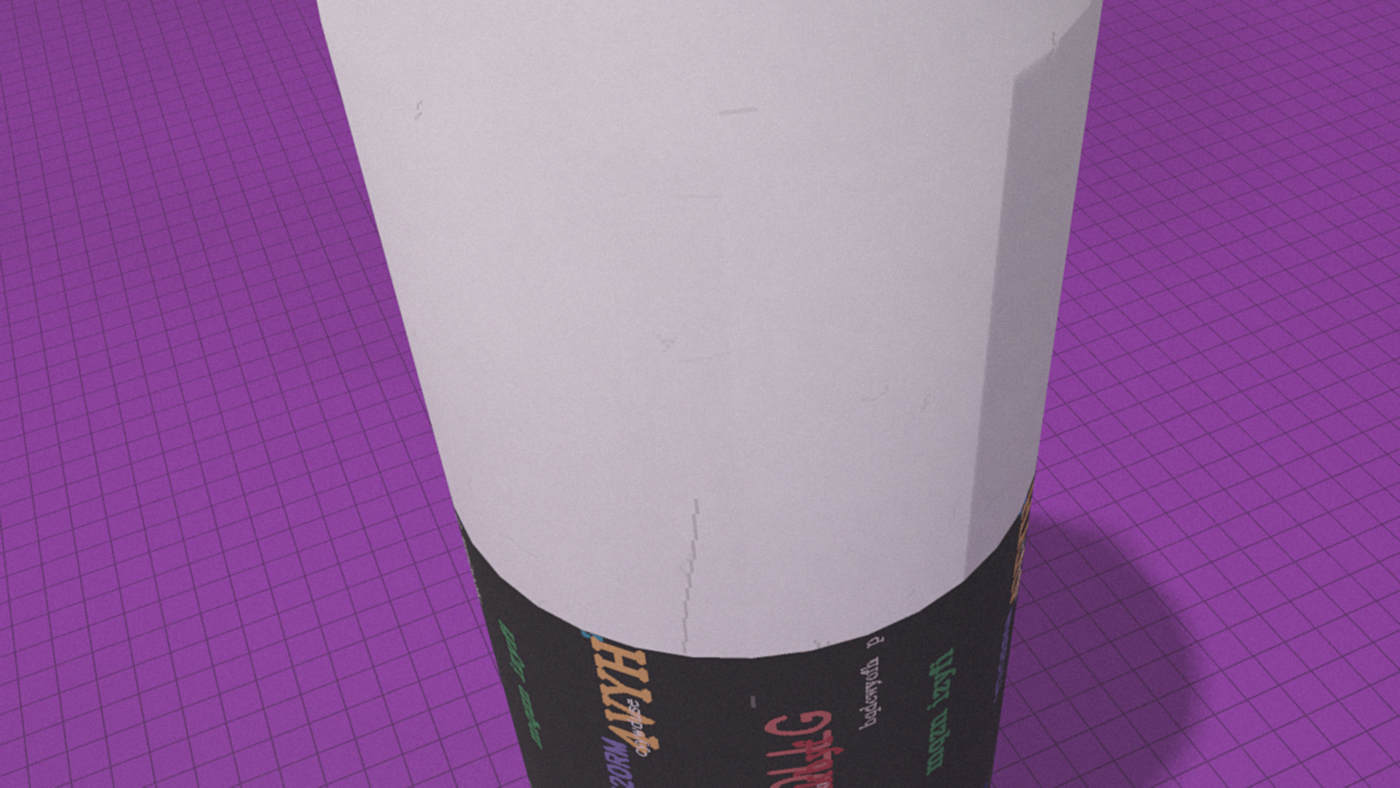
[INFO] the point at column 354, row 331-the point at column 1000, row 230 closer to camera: The point at column 1000, row 230.
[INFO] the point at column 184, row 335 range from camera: 479 millimetres.
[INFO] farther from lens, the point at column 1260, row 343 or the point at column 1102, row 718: The point at column 1260, row 343.
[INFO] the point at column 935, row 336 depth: 155 millimetres.
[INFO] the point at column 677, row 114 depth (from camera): 130 millimetres.
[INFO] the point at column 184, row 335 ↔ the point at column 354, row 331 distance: 57 millimetres.
